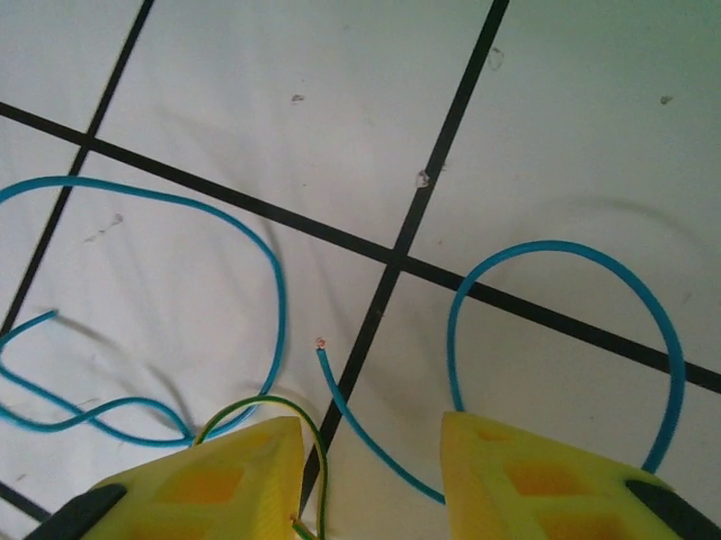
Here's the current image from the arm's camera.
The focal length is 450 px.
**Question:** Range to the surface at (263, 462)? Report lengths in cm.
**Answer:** Roughly 7.1 centimeters.

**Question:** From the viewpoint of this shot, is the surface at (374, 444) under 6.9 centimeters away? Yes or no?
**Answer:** No.

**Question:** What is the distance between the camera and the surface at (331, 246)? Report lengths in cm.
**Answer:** Roughly 11.3 centimeters.

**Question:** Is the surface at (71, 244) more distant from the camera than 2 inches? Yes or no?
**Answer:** Yes.

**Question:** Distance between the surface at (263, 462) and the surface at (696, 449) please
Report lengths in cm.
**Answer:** Roughly 8.9 centimeters.

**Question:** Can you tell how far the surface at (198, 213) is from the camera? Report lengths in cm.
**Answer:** Roughly 12.2 centimeters.

